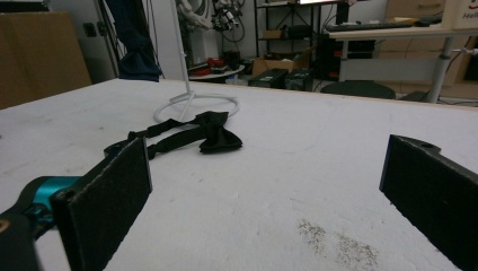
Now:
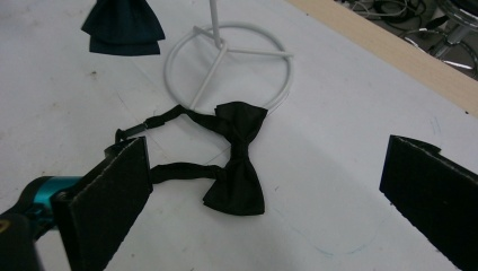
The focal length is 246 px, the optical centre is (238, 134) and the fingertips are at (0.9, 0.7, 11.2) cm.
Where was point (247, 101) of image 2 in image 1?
[214, 111]
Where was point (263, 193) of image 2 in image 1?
[238, 137]
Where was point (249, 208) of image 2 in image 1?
[231, 142]
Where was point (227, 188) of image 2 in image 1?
[213, 140]
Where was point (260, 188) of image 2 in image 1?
[236, 135]
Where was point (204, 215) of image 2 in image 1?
[202, 158]
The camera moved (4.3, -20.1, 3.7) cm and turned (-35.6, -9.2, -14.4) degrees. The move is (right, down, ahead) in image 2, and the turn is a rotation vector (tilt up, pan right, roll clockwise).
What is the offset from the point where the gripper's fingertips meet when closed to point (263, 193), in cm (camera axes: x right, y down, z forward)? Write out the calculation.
Same point in image 1: (238, 137)
Lens distortion: small
Corrected for the turn = (238, 137) rotated by (35.6, 9.2, 14.4) degrees = (305, -31)
Parallax in y = -31 - 193 = -224 px
Pixels from centre = -31 - 134 = -165 px
Depth = (focal length · move down - pixels from centre · move ahead) / parallax = (246 · (-20.1) - (-165) · 3.7) / (-224) = (-4944.6 - (-610.5)) / (-224) = -4334.1 / (-224) = 19.3 cm
Right of the camera = (x - centre x) · depth / focal length = (263 - 238) · 19.3 / 246 = 2.0 cm
Down from the camera = (y - centre y) · depth / focal length = (193 - 134) · 19.3 / 246 = 4.6 cm
Offset = (right, down, depth) - fingertips = (2.0, 4.6, 19.3) - (0.9, 0.7, 11.2) = (1.1, 3.9, 8.1) cm
Would the fingertips close on that exact spot? no
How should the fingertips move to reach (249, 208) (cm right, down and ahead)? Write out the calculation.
Same point in image 1: (231, 142)
Lens distortion: small
Corrected for the turn = (231, 142) rotated by (35.6, 9.2, 14.4) degrees = (295, -26)
Parallax in y = -26 - 208 = -234 px
Pixels from centre = -26 - 134 = -160 px
Depth = (focal length · move down - pixels from centre · move ahead) / parallax = (246 · (-20.1) - (-160) · 3.7) / (-234) = (-4944.6 - (-592)) / (-234) = -4352.6 / (-234) = 18.6 cm
Right of the camera = (x - centre x) · depth / focal length = (249 - 238) · 18.6 / 246 = 0.8 cm
Down from the camera = (y - centre y) · depth / focal length = (208 - 134) · 18.6 / 246 = 5.6 cm
Offset = (right, down, depth) - fingertips = (0.8, 5.6, 18.6) - (0.9, 0.7, 11.2) = (-0.1, 4.9, 7.4) cm
Would the fingertips close on that exact spot? no
